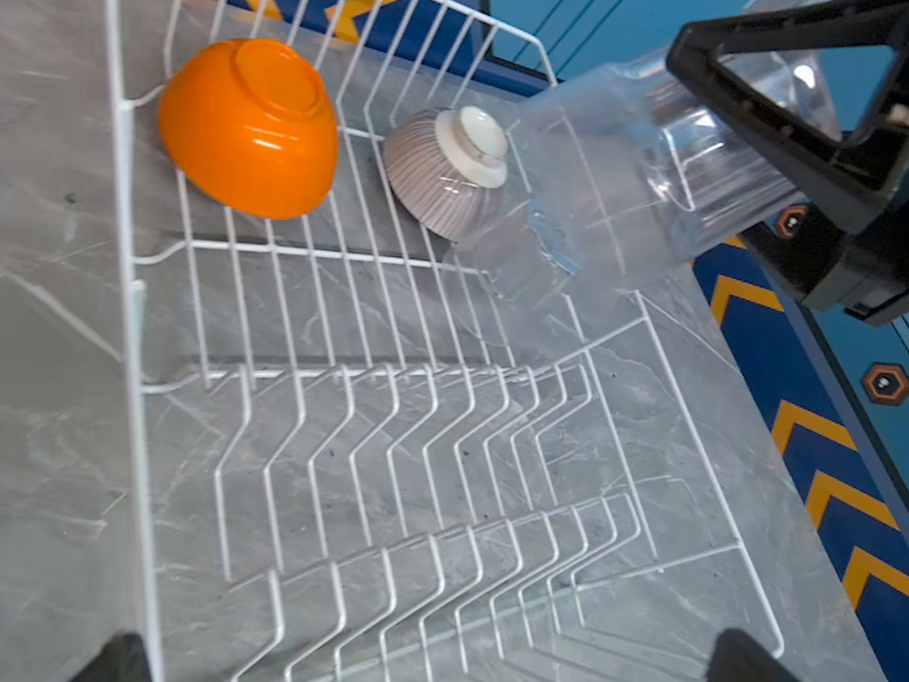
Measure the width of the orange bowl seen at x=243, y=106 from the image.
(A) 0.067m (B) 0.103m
B
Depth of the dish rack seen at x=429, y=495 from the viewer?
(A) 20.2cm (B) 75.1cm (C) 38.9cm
C
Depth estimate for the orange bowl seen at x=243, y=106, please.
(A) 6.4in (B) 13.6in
B
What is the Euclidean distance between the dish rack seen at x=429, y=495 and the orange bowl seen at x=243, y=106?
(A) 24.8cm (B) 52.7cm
A
